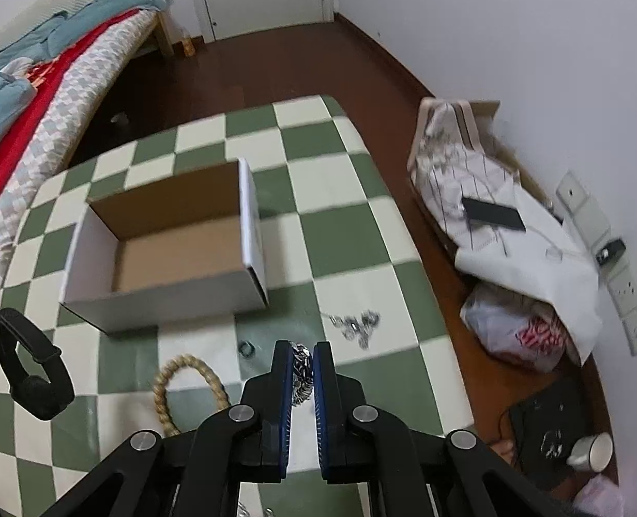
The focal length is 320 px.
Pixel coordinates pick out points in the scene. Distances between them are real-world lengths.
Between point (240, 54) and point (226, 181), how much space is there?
1740mm

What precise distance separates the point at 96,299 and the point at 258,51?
1.86m

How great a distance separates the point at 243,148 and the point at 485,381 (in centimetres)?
67.7

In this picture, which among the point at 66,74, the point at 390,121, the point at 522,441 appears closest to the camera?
the point at 522,441

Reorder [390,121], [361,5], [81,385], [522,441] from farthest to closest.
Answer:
[361,5] > [390,121] > [522,441] > [81,385]

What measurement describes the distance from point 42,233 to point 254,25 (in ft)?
6.94

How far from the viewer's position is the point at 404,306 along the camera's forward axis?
0.881 feet

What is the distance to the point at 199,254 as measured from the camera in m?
0.30

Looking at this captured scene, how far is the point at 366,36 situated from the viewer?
1482mm

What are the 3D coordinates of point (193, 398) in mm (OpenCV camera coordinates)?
(-102, 116, 231)

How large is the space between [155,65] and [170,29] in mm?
279

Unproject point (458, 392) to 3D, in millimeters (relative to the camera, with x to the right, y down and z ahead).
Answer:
(116, 108, 227)

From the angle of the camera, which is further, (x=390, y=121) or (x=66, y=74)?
(x=390, y=121)

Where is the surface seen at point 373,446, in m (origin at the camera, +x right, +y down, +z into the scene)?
(0.013, 0.042, 0.062)

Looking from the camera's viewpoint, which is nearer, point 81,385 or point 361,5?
point 81,385

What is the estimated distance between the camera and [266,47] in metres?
1.59

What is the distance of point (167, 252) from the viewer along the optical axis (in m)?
0.31

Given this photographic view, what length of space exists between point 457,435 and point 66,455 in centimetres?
34.1

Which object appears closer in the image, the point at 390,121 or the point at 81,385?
the point at 81,385

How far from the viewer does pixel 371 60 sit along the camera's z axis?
1.43m

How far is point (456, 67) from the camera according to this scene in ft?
2.86

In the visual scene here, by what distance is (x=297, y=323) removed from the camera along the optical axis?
10.44 inches

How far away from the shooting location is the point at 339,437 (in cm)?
6.7
